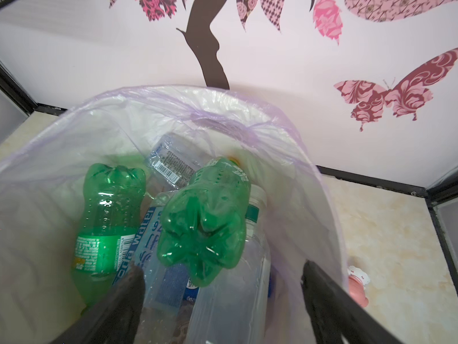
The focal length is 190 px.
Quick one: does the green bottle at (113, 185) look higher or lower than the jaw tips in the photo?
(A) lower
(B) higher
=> (B)
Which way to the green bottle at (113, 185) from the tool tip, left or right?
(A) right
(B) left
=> (B)
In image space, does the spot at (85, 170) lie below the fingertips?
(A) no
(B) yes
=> (A)
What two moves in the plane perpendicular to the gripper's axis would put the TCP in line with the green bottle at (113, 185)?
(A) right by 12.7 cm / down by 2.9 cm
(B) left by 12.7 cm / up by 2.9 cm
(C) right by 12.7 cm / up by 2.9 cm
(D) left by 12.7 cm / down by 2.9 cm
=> (D)
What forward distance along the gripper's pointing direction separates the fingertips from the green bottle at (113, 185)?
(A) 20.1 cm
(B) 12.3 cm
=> (B)
